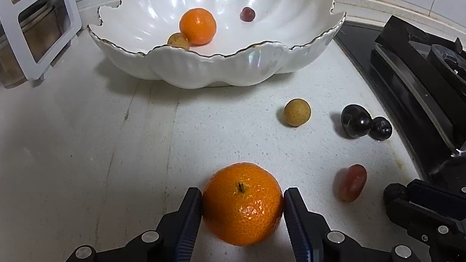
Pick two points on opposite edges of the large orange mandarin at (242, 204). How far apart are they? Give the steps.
Physical size ≈ 4.5 cm
Endpoints: (242, 162), (243, 246)
Apparent size = √((243 − 242)² + (246 − 162)²) = 84 px
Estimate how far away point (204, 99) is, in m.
0.212
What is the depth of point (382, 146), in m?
0.180
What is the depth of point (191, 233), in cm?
9.2
